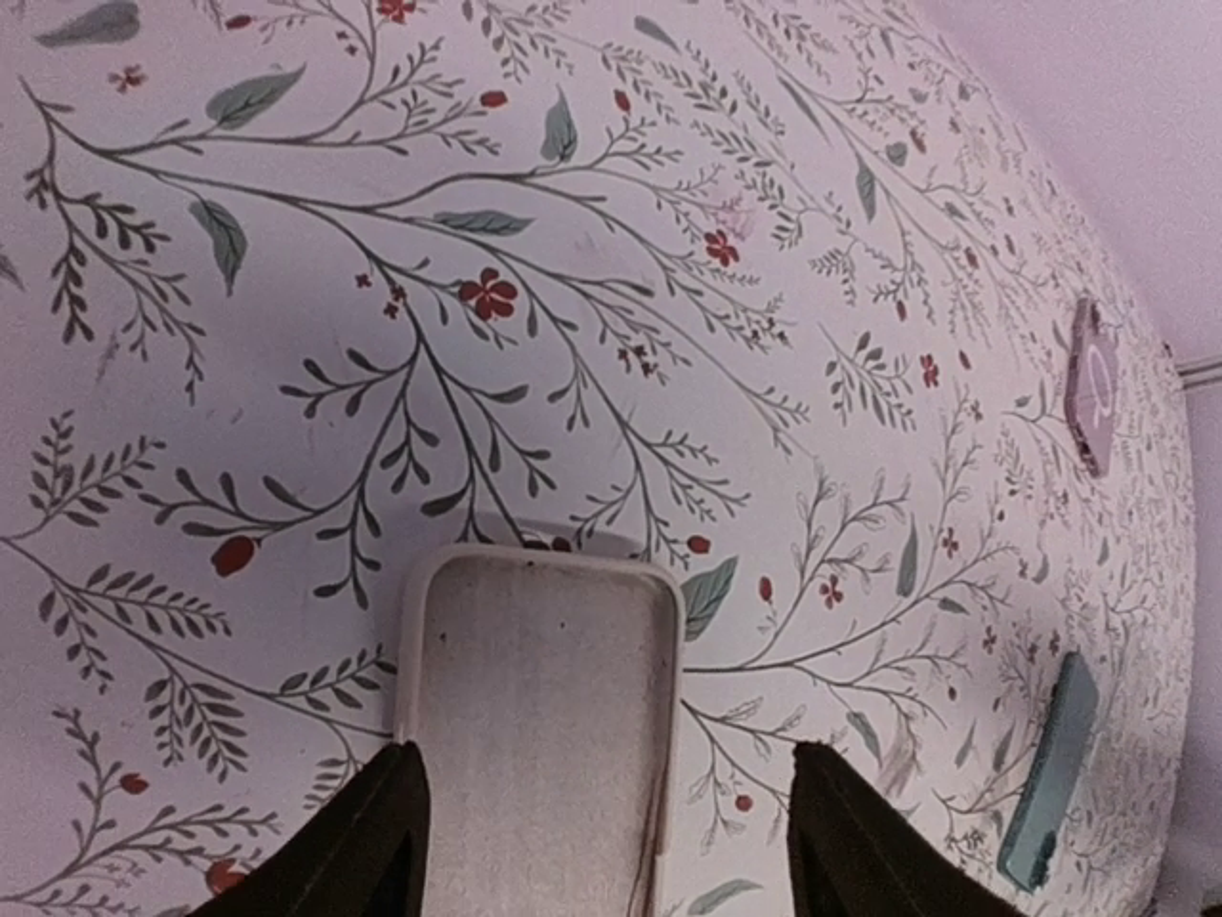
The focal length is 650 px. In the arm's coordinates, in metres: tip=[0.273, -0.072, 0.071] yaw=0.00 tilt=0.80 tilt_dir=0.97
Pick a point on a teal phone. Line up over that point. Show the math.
Teal phone: at (1028, 845)
Going straight down, the gripper lands at: (472, 705)
Gap right in the image ≈ 0.316 m
Gap up in the image ≈ -0.140 m
Image right, in the arm's axes = (cos(yaw), sin(yaw)) = (cos(0.00), sin(0.00)) = (1.000, 0.000)
Image up, in the arm's axes = (-sin(yaw), cos(yaw)) = (0.000, 1.000)
Move = gap right * image right + gap up * image up = 0.316 * (1.000, 0.000) + (-0.140) * (0.000, 1.000) = (0.316, -0.140) m
New position = tip + move = (0.273, -0.072) + (0.316, -0.140) = (0.589, -0.212) m
Distance to move = sqrt(0.316^2 + (-0.140)^2) = 0.346 m
Already lined up (within 0.02 m)? 0.346 >= 0.02, so no
